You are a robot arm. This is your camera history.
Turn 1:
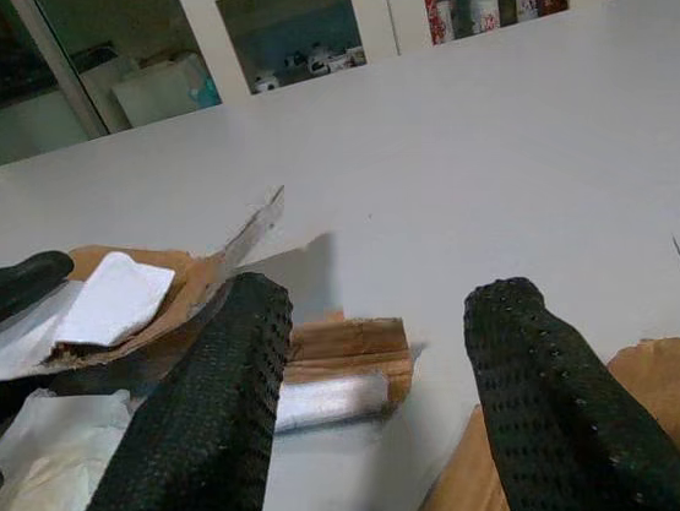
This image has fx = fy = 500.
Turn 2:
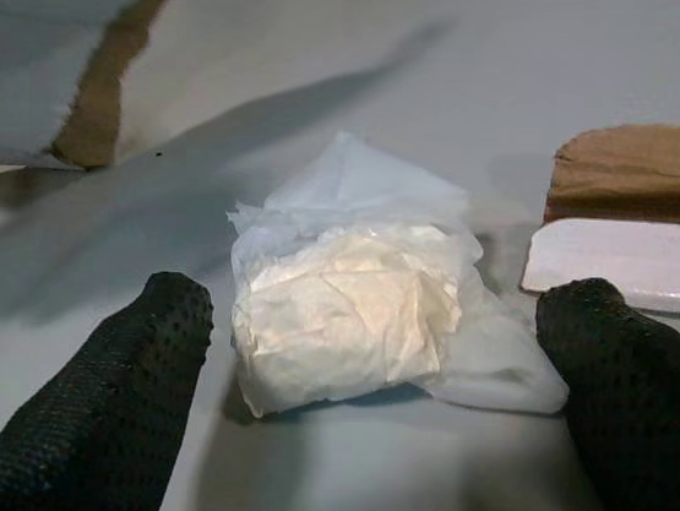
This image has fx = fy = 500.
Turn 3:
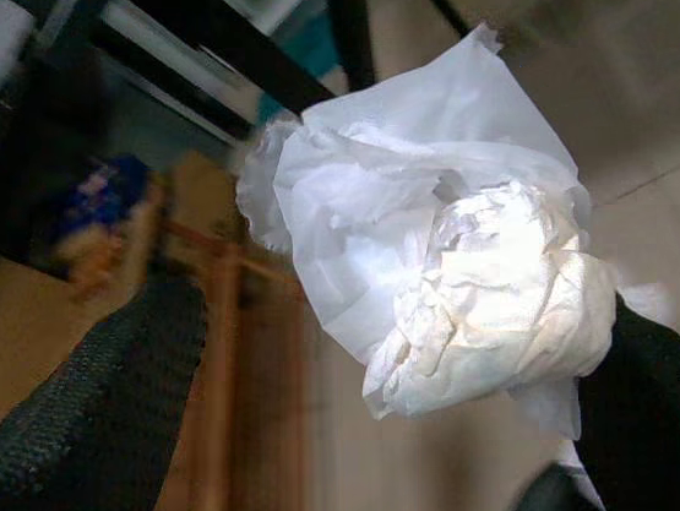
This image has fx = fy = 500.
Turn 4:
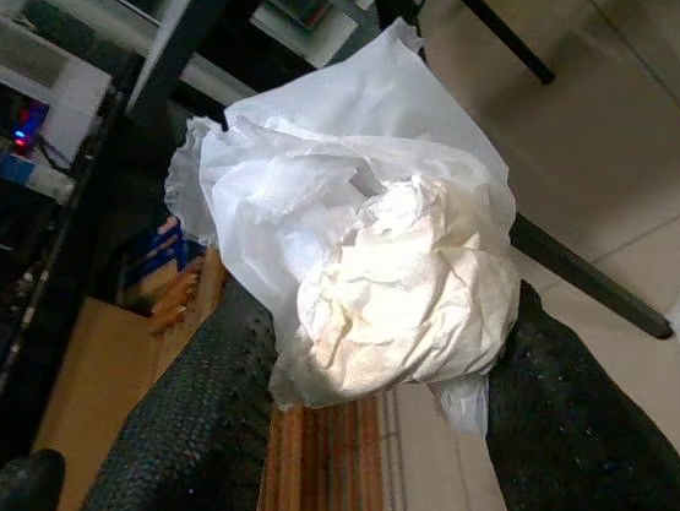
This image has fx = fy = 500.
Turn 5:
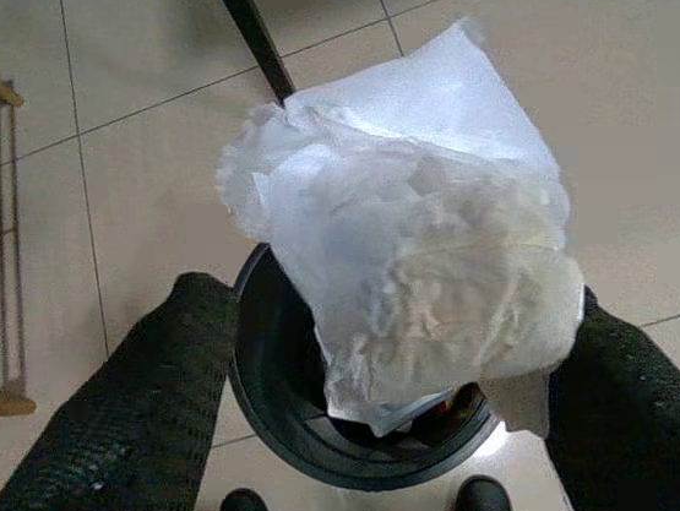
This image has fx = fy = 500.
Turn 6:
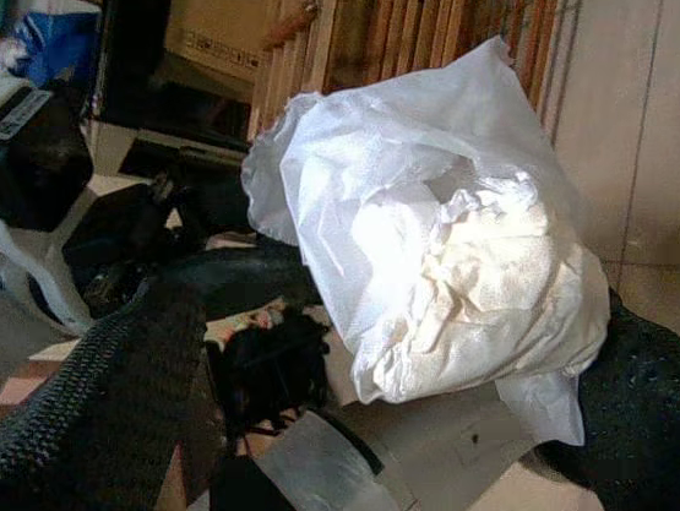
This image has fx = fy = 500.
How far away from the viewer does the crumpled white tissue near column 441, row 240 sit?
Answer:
Roughly 2.9 in
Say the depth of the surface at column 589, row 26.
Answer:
Roughly 30.6 in
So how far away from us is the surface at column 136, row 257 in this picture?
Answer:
Roughly 7.7 in
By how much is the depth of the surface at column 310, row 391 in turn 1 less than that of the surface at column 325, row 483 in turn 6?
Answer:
4.0 in
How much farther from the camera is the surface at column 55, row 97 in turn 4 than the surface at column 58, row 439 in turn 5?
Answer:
43.5 in
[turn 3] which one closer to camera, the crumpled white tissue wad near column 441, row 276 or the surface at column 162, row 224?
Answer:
The crumpled white tissue wad near column 441, row 276
